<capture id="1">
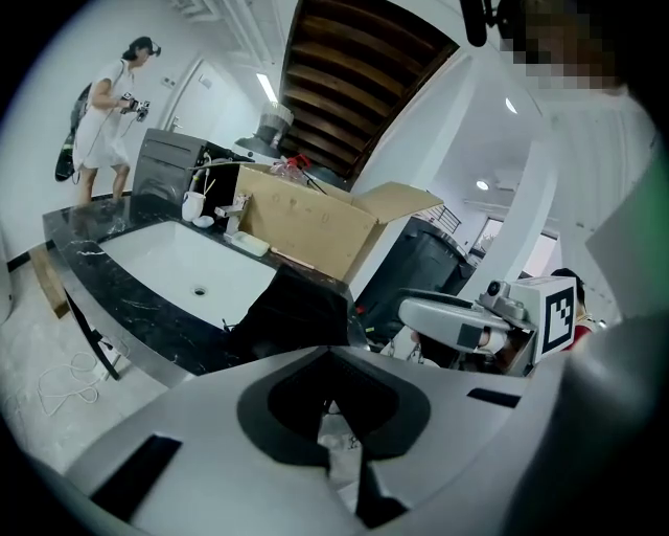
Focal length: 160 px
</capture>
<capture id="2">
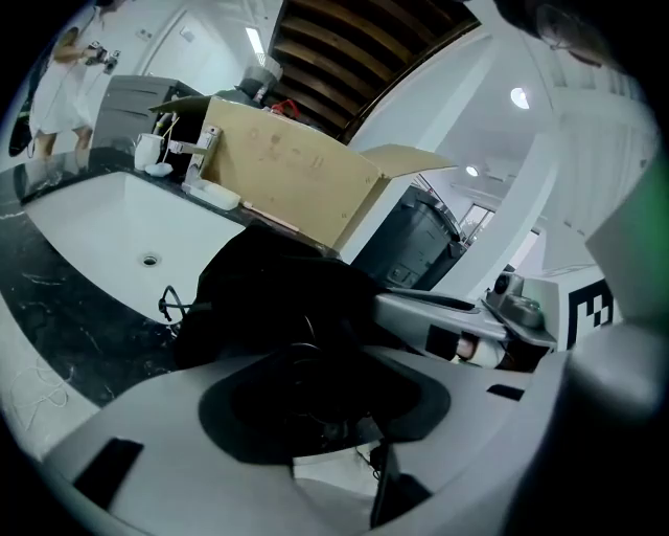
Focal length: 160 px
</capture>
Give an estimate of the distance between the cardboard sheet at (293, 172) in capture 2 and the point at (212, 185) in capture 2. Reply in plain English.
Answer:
I get 21.7 cm.
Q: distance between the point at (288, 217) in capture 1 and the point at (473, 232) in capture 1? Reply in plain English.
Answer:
657.4 cm or so.
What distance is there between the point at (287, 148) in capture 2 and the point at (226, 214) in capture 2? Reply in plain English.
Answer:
Looks like 22.1 cm.
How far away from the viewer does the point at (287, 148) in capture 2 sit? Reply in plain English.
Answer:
33.6 cm, roughly.
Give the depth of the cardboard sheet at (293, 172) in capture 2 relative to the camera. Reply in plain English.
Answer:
Depth: 37.6 cm.
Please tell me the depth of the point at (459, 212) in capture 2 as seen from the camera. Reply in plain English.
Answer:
471.6 cm from the camera.
